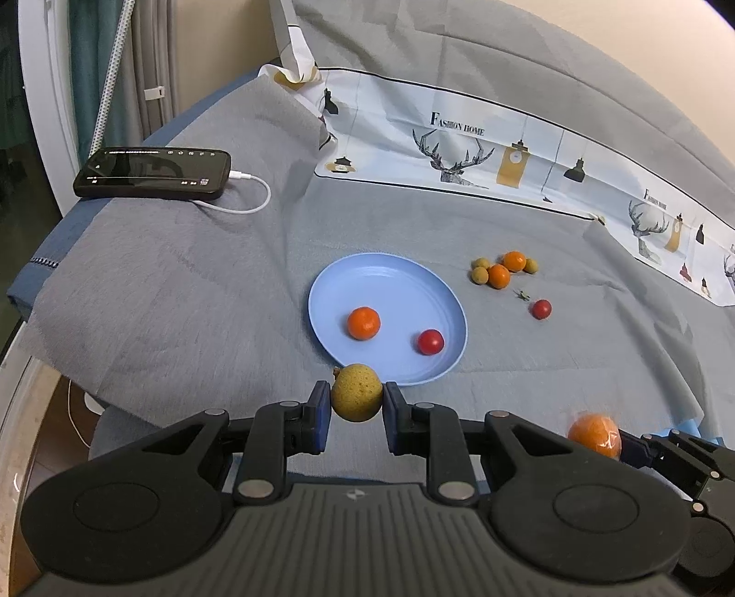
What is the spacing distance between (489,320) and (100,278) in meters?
0.46

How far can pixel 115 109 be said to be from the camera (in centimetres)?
54.9

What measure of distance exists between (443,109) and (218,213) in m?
0.55

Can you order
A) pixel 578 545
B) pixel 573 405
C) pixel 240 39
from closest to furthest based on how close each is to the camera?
1. pixel 578 545
2. pixel 573 405
3. pixel 240 39

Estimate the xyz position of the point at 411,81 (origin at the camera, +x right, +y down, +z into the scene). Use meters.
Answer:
(0.107, -0.458, 0.578)

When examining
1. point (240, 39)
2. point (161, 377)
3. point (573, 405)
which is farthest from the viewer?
point (240, 39)

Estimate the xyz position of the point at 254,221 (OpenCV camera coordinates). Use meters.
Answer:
(-0.113, -0.093, 0.350)

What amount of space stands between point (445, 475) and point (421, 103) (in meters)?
0.72

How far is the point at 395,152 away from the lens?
684 mm

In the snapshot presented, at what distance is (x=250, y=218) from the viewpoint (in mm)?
343

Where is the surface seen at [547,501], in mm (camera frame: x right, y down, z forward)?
(37, 38, 51)

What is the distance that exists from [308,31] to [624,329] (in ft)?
2.79

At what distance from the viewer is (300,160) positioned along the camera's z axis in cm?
46.9

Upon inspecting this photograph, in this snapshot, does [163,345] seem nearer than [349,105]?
Yes

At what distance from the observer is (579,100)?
541 mm

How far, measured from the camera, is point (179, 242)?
0.26 meters

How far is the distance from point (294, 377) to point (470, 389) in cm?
21.0

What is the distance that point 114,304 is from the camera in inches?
7.99

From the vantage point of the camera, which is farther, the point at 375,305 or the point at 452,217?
the point at 452,217

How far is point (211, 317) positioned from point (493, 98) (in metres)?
0.69

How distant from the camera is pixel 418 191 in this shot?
2.052 feet

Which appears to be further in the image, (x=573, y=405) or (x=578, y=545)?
(x=573, y=405)

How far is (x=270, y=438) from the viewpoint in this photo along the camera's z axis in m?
0.08
